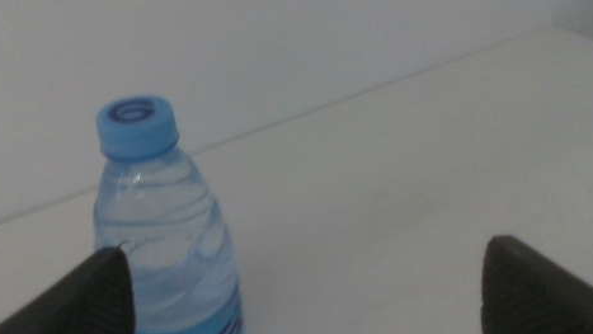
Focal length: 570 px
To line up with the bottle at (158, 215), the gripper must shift left.
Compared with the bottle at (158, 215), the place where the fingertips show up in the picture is lower.
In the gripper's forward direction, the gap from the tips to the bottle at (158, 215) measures 117 millimeters.
